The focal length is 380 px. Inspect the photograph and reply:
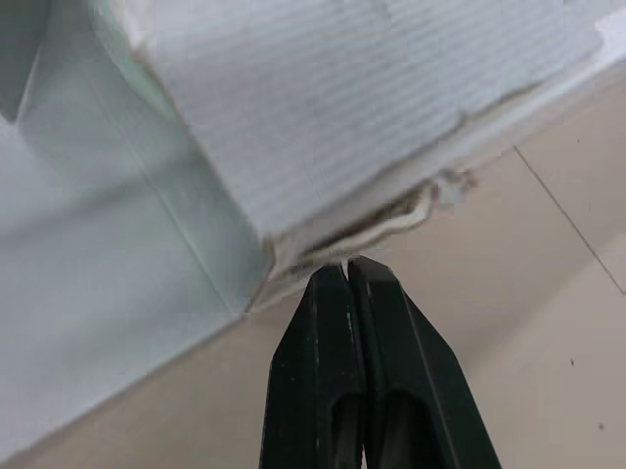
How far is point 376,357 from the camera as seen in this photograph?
0.203 ft

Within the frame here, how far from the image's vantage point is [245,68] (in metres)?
0.066

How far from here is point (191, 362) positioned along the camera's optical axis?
0.126 metres

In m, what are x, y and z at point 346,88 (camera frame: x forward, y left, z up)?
(0.070, -0.006, 0.027)

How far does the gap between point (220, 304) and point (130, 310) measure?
29 mm

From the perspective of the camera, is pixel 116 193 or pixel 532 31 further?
pixel 116 193

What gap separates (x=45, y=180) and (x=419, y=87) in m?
0.127

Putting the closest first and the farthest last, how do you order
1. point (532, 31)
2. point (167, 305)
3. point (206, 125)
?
point (206, 125)
point (532, 31)
point (167, 305)

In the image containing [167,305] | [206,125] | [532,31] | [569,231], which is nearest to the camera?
[206,125]

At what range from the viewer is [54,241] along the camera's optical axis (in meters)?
0.126

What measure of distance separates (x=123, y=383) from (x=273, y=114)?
10.1 centimetres

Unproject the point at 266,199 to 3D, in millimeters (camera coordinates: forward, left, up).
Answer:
(60, 7, 6)

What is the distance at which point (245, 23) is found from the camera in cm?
6.9

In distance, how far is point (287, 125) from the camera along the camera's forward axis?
6.5cm

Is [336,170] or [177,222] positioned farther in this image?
[177,222]

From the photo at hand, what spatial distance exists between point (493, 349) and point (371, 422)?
109 millimetres

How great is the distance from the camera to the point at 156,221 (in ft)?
0.445

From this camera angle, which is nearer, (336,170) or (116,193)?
(336,170)

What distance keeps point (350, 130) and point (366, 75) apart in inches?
0.50

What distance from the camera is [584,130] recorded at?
19.8 centimetres

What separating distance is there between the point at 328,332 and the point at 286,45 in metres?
0.052

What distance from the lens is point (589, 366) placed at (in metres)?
0.156

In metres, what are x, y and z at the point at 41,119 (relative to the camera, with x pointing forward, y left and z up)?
(0.138, 0.098, 0.042)
